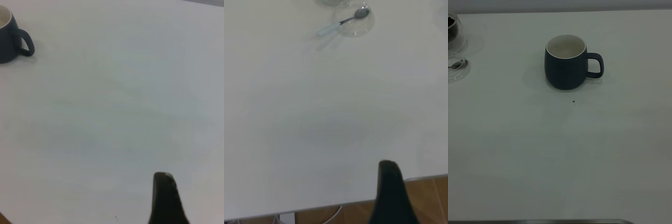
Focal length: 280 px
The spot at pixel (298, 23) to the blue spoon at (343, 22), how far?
3.7 in
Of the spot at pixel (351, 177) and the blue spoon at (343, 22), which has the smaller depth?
the spot at pixel (351, 177)
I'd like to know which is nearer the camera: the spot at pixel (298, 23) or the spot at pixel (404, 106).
the spot at pixel (404, 106)
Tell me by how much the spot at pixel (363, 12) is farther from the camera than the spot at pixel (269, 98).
3.3 in
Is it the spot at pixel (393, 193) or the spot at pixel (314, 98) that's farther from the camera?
the spot at pixel (314, 98)
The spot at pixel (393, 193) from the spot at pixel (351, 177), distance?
15.3 in
